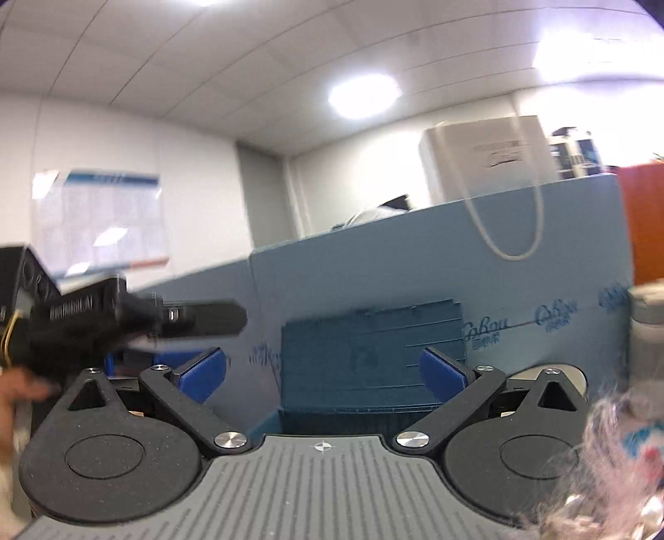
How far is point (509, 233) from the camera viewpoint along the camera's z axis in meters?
0.271

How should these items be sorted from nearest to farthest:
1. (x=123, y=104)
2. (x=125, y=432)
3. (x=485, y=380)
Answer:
(x=125, y=432) → (x=485, y=380) → (x=123, y=104)

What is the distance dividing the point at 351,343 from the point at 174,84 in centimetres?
263.5

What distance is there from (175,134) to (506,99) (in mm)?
3896

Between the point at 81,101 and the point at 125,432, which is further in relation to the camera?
the point at 81,101

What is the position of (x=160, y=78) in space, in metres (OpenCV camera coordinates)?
(-1.254, -1.544, 1.828)

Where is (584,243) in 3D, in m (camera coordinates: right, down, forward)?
(0.281, -0.035, 0.240)

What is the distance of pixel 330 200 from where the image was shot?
425.9cm

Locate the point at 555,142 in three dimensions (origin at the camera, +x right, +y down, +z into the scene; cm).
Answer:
(261.4, -148.3, 246.1)

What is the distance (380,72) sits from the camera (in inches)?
97.29

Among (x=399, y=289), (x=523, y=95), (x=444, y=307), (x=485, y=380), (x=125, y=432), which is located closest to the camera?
(x=125, y=432)

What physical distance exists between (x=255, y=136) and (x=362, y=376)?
3741mm

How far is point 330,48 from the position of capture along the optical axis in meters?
2.001

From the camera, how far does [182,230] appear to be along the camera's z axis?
258.5 cm

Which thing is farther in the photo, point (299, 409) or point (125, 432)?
point (299, 409)

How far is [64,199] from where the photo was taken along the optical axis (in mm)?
1588

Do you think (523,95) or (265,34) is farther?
(523,95)

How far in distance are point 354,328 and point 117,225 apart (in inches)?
93.09

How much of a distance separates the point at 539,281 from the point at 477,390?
264 mm

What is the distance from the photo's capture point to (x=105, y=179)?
1.909m

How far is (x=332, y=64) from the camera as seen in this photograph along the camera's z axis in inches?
88.51

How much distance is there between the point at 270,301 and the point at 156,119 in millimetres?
2949

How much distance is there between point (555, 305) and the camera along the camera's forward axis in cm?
25.7
